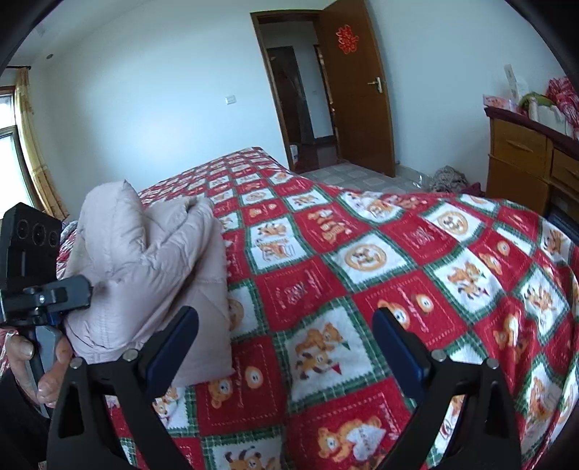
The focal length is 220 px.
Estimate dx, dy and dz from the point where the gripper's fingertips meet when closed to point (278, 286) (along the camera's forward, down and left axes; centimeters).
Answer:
(15.5, 1.5, 0.6)

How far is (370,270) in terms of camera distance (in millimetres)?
241

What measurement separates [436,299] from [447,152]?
69.57 inches

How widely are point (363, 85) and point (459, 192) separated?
1447 mm

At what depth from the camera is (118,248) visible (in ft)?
0.633

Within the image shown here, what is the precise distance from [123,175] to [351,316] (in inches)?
102.18

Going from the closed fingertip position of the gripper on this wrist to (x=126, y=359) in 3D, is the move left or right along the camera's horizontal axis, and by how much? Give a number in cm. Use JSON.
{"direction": "left", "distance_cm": 6.1}

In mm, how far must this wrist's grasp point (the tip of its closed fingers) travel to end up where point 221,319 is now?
105

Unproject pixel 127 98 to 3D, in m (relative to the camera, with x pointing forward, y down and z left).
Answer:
(1.483, -1.545, 1.610)

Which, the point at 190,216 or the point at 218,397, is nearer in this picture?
the point at 218,397

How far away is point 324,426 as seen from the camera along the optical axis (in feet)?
0.393

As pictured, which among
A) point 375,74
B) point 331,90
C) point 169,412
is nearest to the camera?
point 169,412

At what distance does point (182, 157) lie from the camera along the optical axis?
204.0cm

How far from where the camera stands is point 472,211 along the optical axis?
0.276 metres

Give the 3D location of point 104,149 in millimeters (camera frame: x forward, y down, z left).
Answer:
(1643, -1051, 1924)

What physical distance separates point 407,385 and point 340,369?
0.339 ft

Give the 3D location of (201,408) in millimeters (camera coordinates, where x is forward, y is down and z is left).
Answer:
(168, 162, 81)

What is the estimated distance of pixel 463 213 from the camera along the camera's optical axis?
0.881 ft

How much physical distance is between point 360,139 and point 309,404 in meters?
2.597

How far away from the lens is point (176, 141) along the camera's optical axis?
76.41 inches

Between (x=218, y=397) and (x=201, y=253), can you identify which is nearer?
(x=218, y=397)

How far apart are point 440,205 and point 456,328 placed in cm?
23.7

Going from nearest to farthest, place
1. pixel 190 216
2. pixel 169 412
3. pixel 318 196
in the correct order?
1. pixel 169 412
2. pixel 190 216
3. pixel 318 196

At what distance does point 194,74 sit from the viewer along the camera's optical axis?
5.341 ft

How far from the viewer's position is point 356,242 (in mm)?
297

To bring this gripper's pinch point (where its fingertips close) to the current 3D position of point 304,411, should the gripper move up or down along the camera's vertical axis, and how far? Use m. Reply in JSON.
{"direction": "down", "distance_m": 0.091}
